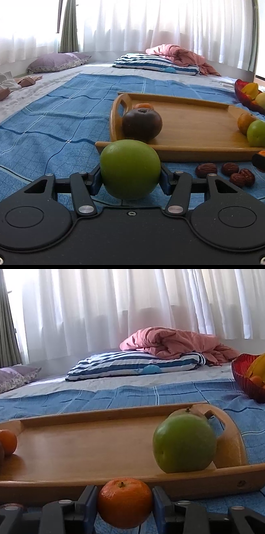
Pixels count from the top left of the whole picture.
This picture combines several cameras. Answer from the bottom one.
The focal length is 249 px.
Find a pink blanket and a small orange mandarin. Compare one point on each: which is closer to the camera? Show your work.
Pink blanket: pixel (174, 341), depth ≈ 117.9 cm
Small orange mandarin: pixel (125, 501), depth ≈ 11.9 cm
Depths: 11.9 < 117.9
Closer to the camera: small orange mandarin
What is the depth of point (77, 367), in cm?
134.9
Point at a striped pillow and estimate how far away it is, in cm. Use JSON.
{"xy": [138, 366], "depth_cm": 119.5}
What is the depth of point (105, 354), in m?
1.447
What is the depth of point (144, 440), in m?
0.336
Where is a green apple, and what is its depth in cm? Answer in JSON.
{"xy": [183, 443], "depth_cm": 20.7}
